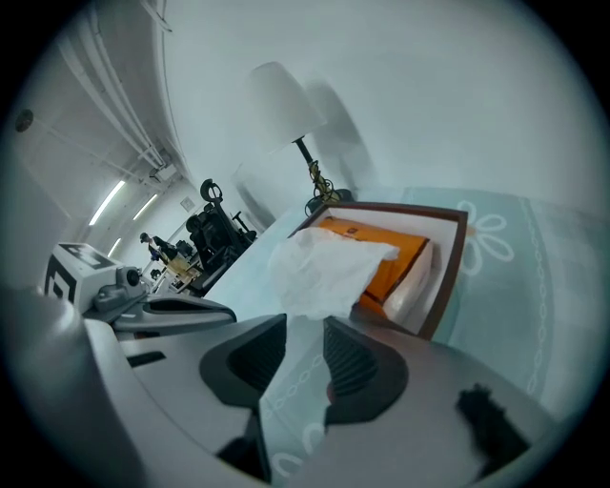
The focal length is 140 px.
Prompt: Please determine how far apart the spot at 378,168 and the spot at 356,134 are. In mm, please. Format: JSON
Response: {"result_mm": 103}

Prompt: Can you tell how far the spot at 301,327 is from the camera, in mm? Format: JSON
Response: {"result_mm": 208}

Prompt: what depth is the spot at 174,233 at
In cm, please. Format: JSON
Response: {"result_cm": 396.2}

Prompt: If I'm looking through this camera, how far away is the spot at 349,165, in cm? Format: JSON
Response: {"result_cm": 38.3}

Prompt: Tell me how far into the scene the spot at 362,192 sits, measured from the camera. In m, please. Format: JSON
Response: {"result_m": 0.401}

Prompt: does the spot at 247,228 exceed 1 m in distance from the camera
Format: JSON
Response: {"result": true}

